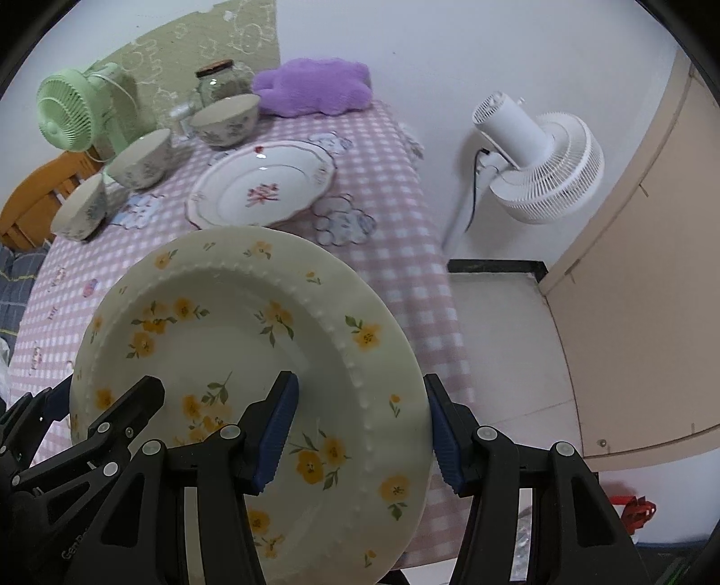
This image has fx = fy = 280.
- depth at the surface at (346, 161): 340 millimetres
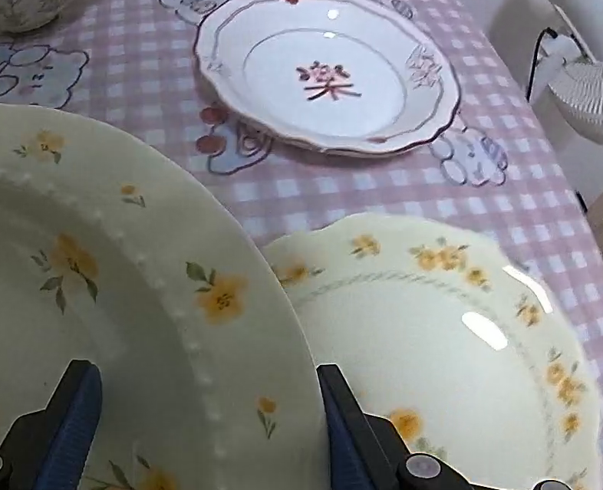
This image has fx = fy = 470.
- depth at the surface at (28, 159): 112 millimetres
